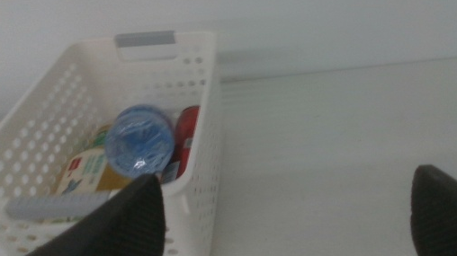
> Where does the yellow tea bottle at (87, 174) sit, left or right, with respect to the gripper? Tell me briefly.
Left, as far as I can tell.
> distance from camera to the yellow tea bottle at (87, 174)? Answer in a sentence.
Its depth is about 41.5 cm.
